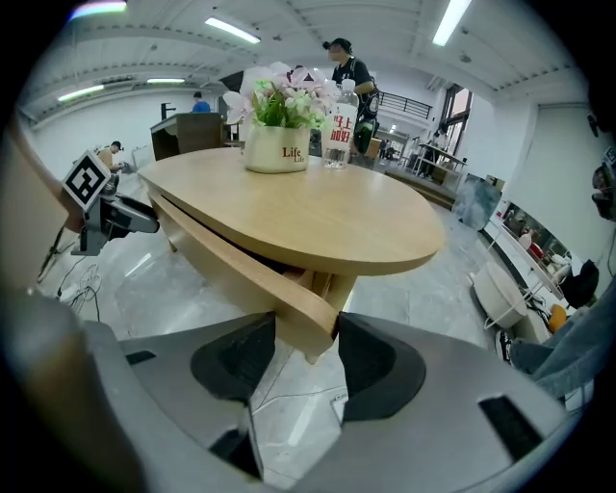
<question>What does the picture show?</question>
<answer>A gripper is at the open drawer of a light wooden table with flowers and a bottle on top, in a large bright room with people in the background.</answer>
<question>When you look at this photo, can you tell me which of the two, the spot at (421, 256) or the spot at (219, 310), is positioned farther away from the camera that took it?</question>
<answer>the spot at (219, 310)</answer>
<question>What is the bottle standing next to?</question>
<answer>The potted flowers</answer>
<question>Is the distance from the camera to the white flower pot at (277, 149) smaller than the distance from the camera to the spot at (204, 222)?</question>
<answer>no</answer>
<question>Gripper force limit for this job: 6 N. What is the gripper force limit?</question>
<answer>6 N</answer>
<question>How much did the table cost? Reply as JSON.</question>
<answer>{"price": null, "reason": "can't tell from the photo"}</answer>
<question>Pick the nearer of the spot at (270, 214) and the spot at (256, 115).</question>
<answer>the spot at (270, 214)</answer>
